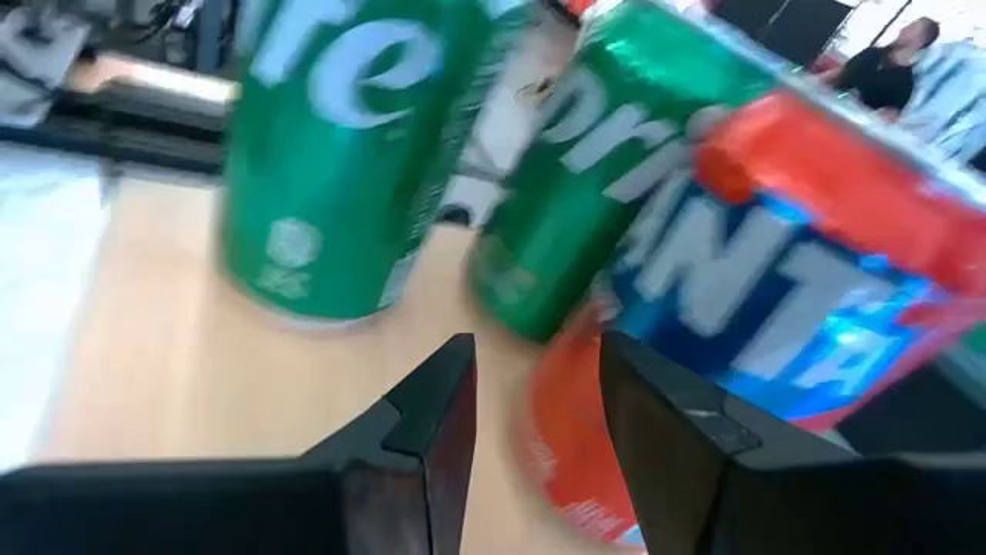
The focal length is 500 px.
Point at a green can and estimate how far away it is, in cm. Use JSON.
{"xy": [652, 70], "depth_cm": 13.8}
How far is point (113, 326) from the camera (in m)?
0.132
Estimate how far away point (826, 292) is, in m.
0.087
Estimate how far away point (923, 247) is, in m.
0.082
